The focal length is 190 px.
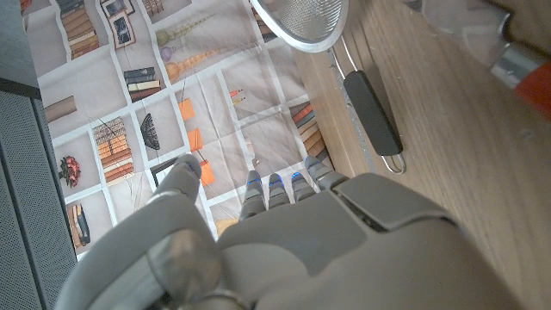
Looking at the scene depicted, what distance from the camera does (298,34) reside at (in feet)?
0.78

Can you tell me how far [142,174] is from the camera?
1.910 feet

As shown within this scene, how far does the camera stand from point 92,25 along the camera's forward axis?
0.64 meters

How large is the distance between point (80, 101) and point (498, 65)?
90.9 centimetres

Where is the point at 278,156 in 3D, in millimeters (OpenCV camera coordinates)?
(20, -8, 533)

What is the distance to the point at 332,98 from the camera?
1.125 feet

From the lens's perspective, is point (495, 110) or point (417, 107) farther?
point (417, 107)

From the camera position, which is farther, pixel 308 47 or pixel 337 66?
pixel 337 66

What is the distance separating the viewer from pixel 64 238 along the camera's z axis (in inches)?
46.32

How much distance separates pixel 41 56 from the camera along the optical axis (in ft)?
2.14

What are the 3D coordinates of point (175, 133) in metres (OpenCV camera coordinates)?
(-0.289, -0.070, 0.580)

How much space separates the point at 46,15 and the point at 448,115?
111.6cm

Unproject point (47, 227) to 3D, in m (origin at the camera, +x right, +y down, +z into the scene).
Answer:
(-1.308, 0.368, 1.131)

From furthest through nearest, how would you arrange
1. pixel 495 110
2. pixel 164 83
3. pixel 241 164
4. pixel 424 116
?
pixel 164 83 > pixel 241 164 > pixel 424 116 > pixel 495 110

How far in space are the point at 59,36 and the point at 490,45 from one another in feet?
3.42

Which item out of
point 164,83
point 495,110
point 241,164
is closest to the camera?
point 495,110

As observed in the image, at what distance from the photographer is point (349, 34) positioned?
8.37 inches

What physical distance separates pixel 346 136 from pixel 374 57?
0.558 ft

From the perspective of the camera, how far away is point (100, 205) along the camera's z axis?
1.947 feet

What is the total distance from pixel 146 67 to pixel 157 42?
8.0 centimetres

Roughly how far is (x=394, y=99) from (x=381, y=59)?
1.40 inches

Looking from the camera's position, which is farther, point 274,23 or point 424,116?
point 274,23

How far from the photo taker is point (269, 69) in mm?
563
